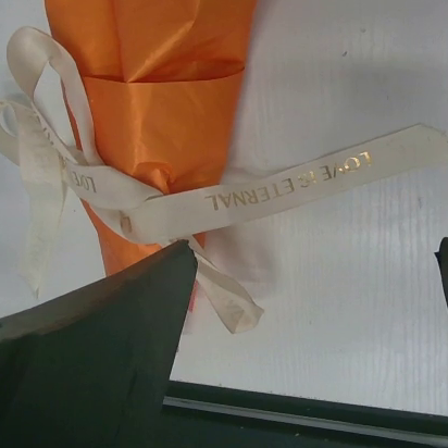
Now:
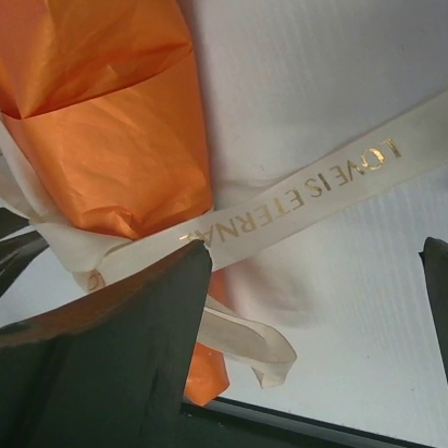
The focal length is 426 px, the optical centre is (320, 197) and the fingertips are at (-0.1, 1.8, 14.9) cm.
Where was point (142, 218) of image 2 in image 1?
[175, 178]
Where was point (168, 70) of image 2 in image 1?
[230, 76]
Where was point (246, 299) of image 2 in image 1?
[218, 264]
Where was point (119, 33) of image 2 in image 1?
[213, 44]
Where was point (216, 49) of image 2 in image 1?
[257, 71]
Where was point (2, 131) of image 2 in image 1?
[79, 89]
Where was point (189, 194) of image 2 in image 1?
[210, 169]
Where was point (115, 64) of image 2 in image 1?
[198, 63]
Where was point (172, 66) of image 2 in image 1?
[233, 75]
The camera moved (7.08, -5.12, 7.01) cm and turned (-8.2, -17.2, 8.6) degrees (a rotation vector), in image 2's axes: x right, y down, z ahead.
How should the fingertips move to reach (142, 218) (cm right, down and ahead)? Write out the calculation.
Same point in image 1: (175, 178)
Lens distortion: small
With the camera's turn undone = (175, 178) rotated by (8.2, 17.2, -8.6) degrees = (301, 130)
Disparity in x = 301 − 142 = 159 px
Pixels from centre = 301 − 320 = -19 px
Depth = (focal length × move right − pixels from centre × move ahead) ÷ disparity = (426 × 7.08 − (-19) × 7.01) ÷ 159 = (3016.08 − (-133.19)) ÷ 159 = 3149.27 ÷ 159 = 19.8 cm
Right of the camera = (x − centre x) × depth ÷ focal length = (142 − 320) × 19.8 ÷ 426 = -8.3 cm
Down from the camera = (y − centre y) × depth ÷ focal length = (218 − 197) × 19.8 ÷ 426 = 1.0 cm
Offset = (right, down, depth) − fingertips = (-8.3, 1.0, 19.8) − (-0.1, 1.8, 14.9) = (-8.2, -0.8, 4.9) cm
If I closed now, would that point be between the fingertips? no
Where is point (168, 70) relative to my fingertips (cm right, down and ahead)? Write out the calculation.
Same point in image 1: (230, 76)
Lens distortion: small
With the camera's turn undone = (230, 76) rotated by (8.2, 17.2, -8.6) degrees = (336, 16)
Disparity in x = 336 − 168 = 168 px
Pixels from centre = 336 − 320 = 16 px
Depth = (focal length × move right − pixels from centre × move ahead) ÷ disparity = (426 × 7.08 − 16 × 7.01) ÷ 168 = (3016.08 − 112.16) ÷ 168 = 2903.92 ÷ 168 = 17.3 cm
Right of the camera = (x − centre x) × depth ÷ focal length = (168 − 320) × 17.3 ÷ 426 = -6.2 cm
Down from the camera = (y − centre y) × depth ÷ focal length = (70 − 197) × 17.3 ÷ 426 = -5.2 cm
Offset = (right, down, depth) − fingertips = (-6.2, -5.2, 17.3) − (-0.1, 1.8, 14.9) = (-6.1, -7.0, 2.4) cm
If I closed now, would that point be between the fingertips? no
